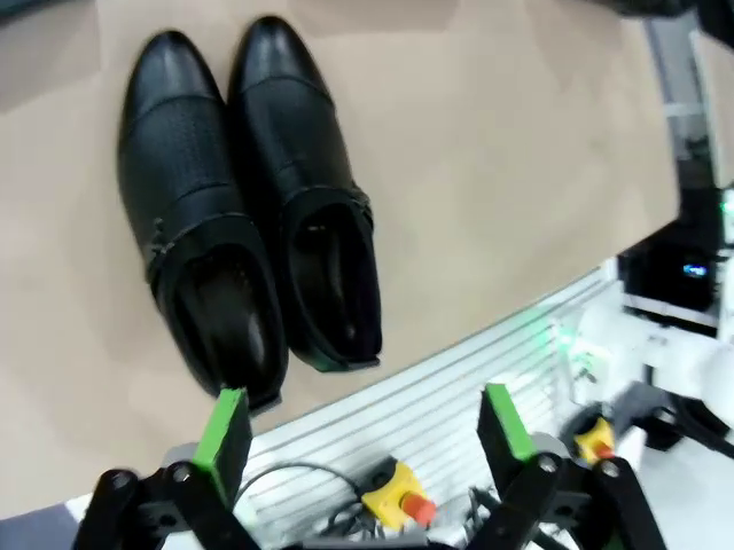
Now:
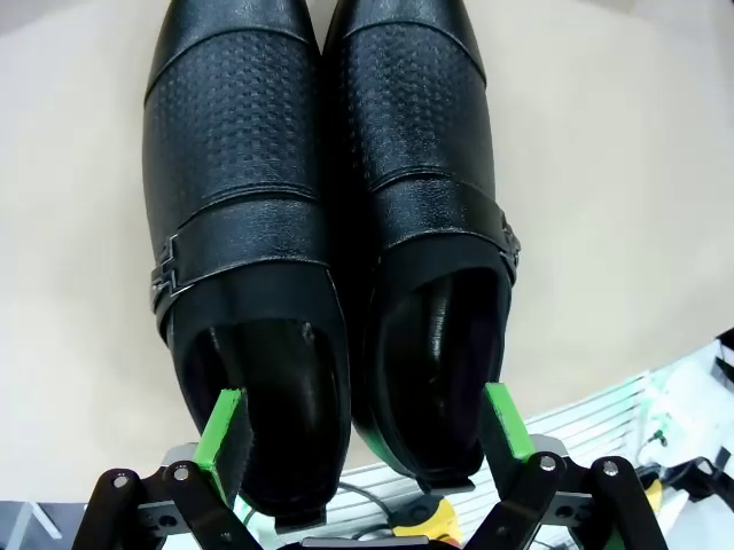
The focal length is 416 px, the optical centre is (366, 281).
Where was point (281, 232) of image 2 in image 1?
[220, 203]
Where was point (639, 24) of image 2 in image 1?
[456, 35]
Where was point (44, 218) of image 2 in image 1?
[45, 244]
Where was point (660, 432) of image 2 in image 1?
[584, 370]
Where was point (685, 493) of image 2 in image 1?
[641, 431]
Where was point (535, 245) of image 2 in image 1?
[398, 212]
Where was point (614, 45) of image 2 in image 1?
[435, 56]
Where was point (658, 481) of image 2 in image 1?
[604, 420]
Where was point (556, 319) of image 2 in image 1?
[432, 265]
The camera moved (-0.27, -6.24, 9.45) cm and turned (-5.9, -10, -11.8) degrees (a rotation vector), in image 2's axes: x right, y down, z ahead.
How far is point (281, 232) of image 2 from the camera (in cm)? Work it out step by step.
In image 1: (220, 203)
Lens distortion: too large to triangulate
Depth: about 12.7 cm
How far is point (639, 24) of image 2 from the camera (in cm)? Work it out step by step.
In image 1: (456, 35)
Lens distortion: too large to triangulate
Depth: about 22.8 cm
